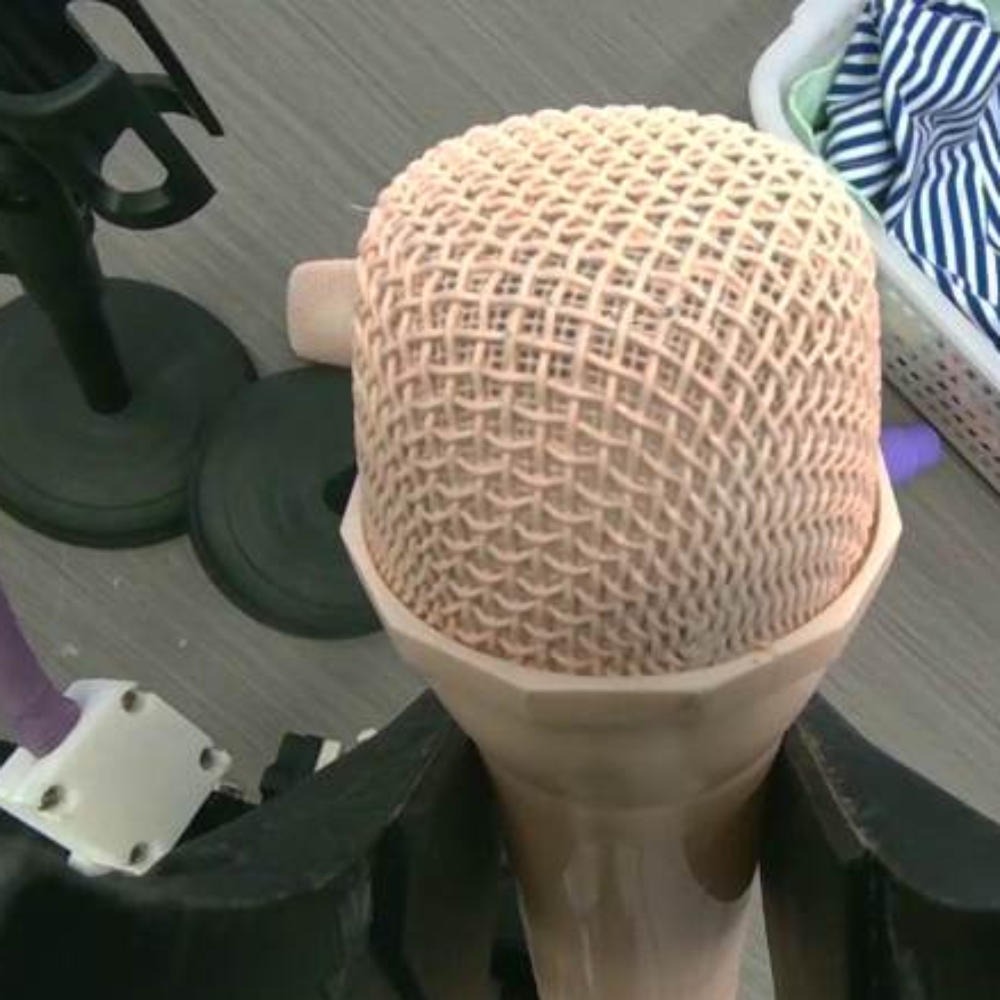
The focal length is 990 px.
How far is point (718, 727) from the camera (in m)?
0.091
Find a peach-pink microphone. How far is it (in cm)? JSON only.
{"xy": [617, 530], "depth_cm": 7.9}
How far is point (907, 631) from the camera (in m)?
0.513
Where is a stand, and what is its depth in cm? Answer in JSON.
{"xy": [101, 366], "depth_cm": 33.6}
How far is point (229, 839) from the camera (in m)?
0.080
